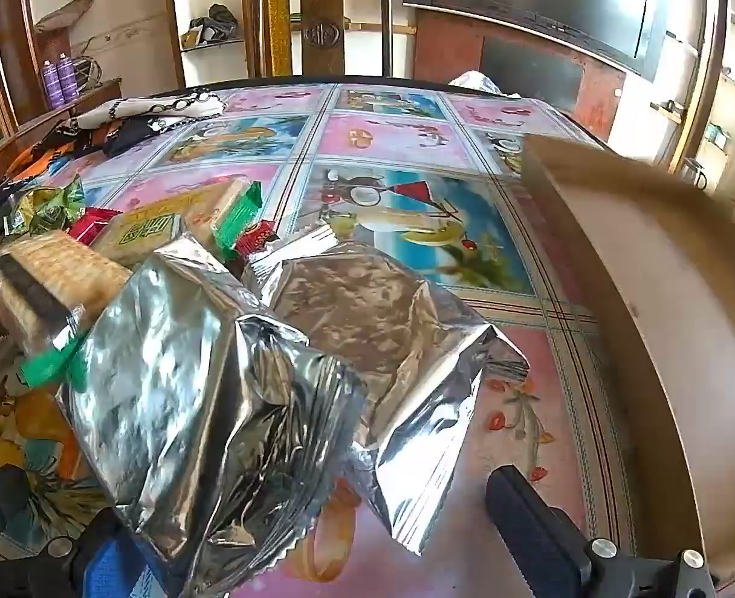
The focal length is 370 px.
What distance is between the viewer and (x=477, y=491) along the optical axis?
10.7 cm

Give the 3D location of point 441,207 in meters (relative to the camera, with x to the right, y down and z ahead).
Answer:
(0.048, -0.059, 0.230)

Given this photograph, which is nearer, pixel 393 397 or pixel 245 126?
pixel 393 397

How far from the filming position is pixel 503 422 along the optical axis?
126mm

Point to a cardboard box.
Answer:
[689, 336]

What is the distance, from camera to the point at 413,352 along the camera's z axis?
9.2cm

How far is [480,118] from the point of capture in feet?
1.343

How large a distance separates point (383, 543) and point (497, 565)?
3.8 centimetres

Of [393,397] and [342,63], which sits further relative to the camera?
[342,63]

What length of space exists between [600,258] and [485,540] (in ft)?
0.446

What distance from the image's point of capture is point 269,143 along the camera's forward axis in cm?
29.9

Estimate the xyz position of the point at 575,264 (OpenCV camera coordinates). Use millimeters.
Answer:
(120, -24, 191)

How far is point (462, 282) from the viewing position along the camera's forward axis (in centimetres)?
17.9

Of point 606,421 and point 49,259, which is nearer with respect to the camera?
point 49,259

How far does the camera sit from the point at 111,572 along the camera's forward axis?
52mm

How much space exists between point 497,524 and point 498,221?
0.600 ft

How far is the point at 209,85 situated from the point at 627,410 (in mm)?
663

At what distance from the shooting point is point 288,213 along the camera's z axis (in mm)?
211
